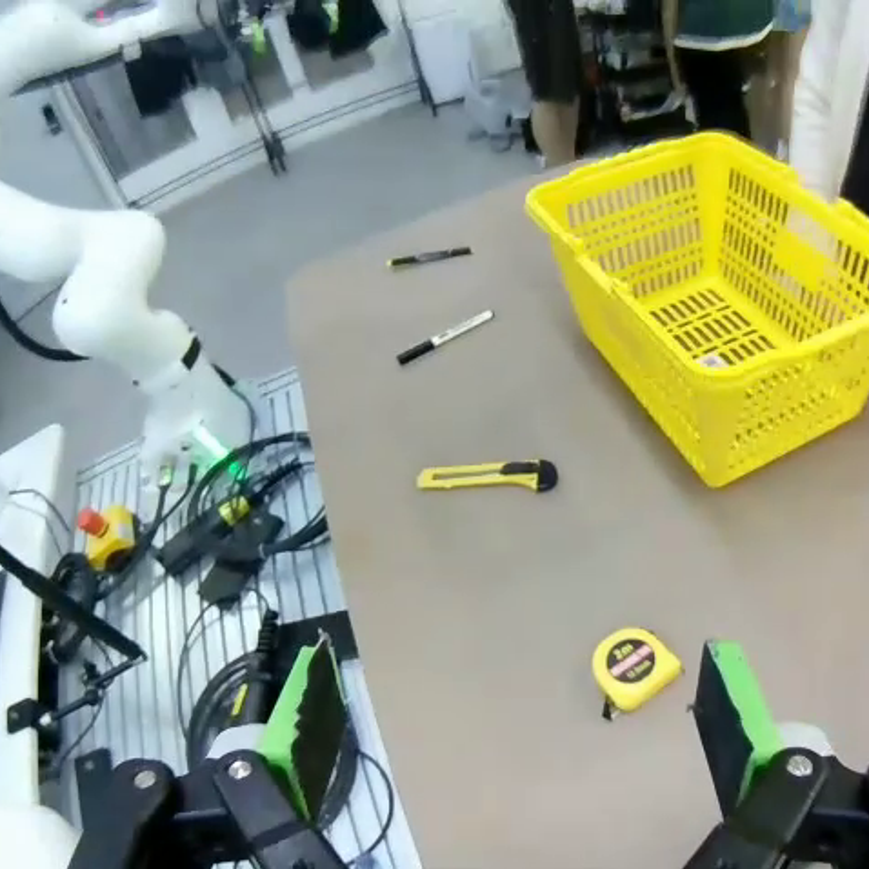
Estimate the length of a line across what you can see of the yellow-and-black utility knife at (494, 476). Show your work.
Physical span ≈ 14.5 cm
Endpoints: (419, 476), (557, 476)
Span in the image = 557 − 419 = 138 px
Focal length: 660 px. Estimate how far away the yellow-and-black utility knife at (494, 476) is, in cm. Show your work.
Distance from the camera = focal length × physical span / span in the image = 660 × 14.5 / 138 = 69.3 cm
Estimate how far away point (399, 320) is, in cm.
87.7
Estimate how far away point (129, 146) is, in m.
3.482
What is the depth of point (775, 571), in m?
0.536
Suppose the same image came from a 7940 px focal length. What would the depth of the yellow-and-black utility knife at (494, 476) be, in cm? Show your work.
Distance from the camera = focal length × physical span / span in the image = 7940 × 14.5 / 138 = 834.3 cm
